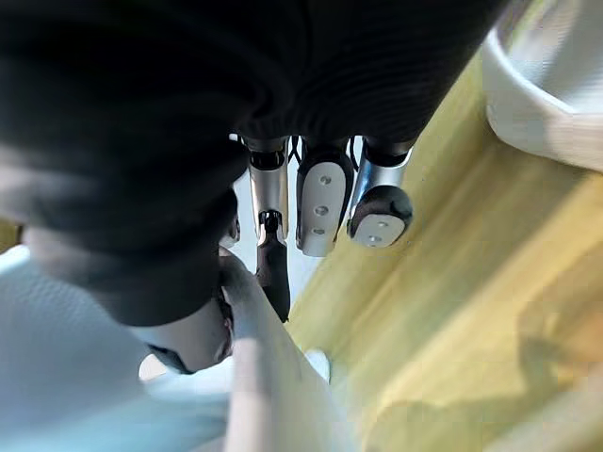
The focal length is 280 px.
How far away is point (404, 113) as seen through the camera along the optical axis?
6.9 centimetres

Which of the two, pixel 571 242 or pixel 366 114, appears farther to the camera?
pixel 571 242

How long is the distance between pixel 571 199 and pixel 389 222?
9.3 centimetres

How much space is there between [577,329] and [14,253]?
22.0cm

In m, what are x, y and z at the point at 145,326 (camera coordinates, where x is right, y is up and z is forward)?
(-0.034, -0.020, 0.065)

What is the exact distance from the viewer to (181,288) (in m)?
0.062

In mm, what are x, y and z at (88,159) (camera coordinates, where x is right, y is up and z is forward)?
(-30, 12, 41)

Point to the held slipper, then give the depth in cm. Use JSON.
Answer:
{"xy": [274, 396], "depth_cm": 7.1}

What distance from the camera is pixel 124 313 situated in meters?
0.061

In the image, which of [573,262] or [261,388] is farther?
[573,262]

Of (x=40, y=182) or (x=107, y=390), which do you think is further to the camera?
(x=107, y=390)

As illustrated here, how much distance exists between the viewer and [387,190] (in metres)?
0.101

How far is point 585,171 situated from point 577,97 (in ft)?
0.189

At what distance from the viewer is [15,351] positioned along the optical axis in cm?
11.5

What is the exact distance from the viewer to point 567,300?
0.350ft

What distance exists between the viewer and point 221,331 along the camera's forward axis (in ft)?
0.268

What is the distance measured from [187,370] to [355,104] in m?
0.082

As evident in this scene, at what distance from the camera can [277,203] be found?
0.431ft
